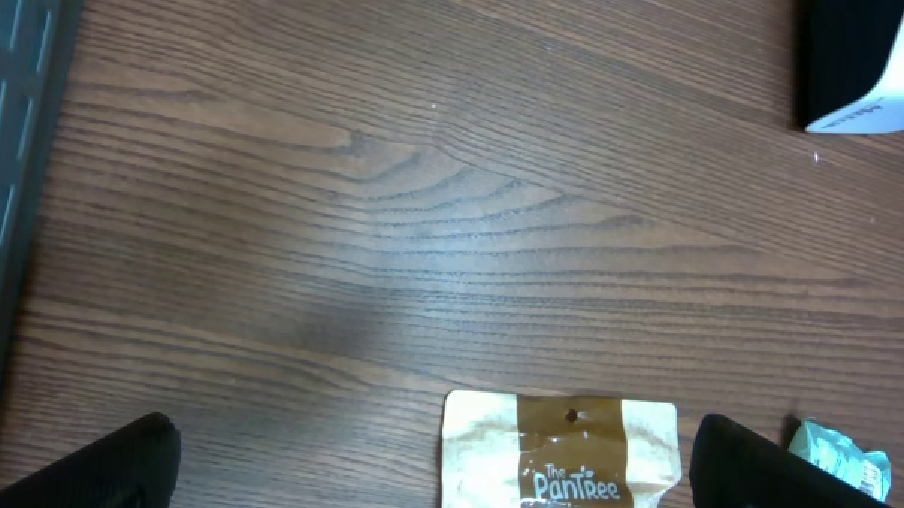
gripper aim correction toward the barcode ... 0.30 metres right / 0.20 metres down.
the barcode along-axis offset from the jaw tips ... 0.16 metres.
